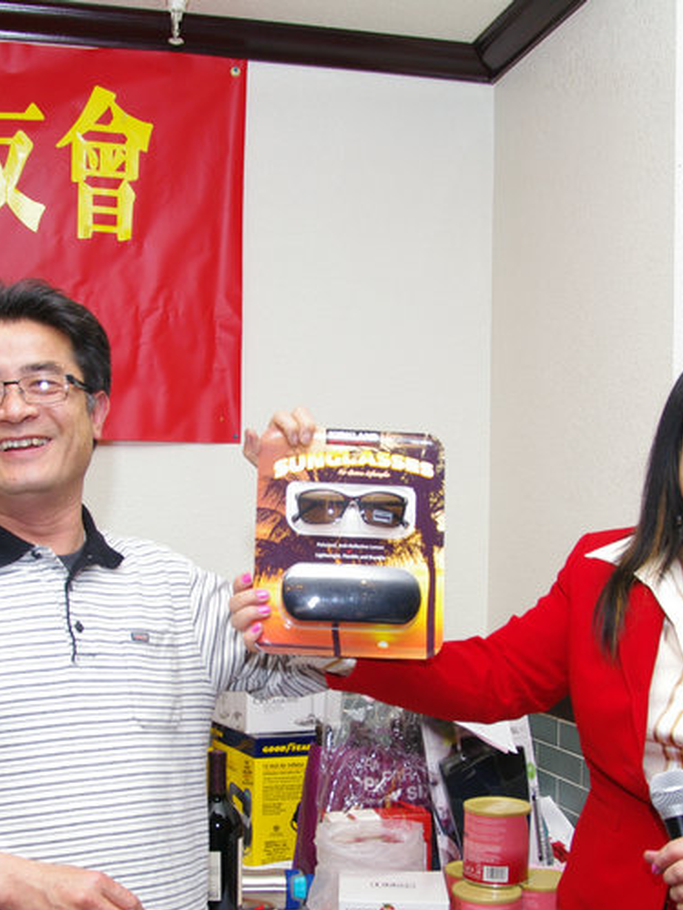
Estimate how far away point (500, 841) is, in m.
1.834
